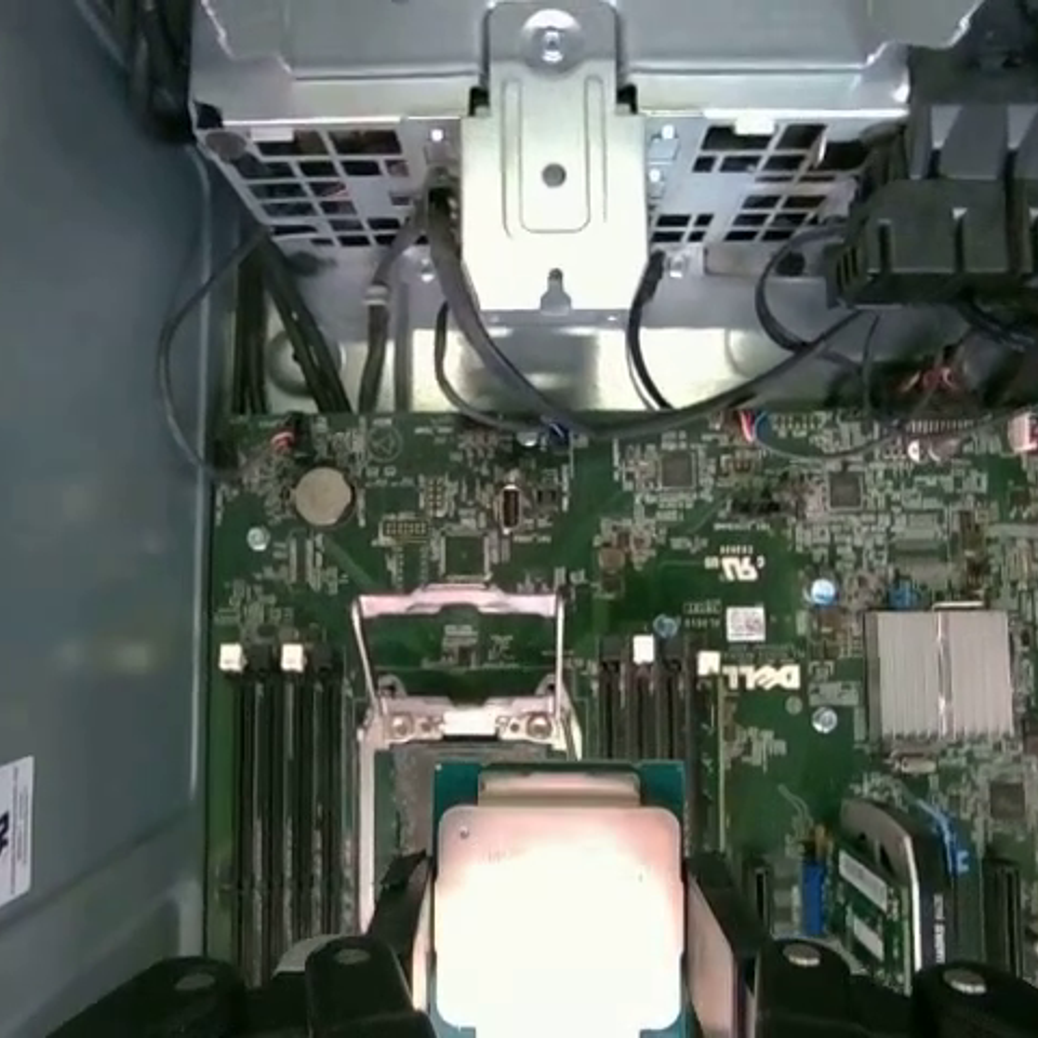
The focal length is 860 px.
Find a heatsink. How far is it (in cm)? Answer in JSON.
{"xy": [939, 677], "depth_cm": 28.2}
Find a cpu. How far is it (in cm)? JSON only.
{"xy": [550, 911], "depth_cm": 14.6}
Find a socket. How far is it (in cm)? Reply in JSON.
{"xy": [401, 805], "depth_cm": 29.0}
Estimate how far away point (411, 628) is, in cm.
29.7
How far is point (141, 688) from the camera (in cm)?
25.1
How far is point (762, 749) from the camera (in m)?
0.291
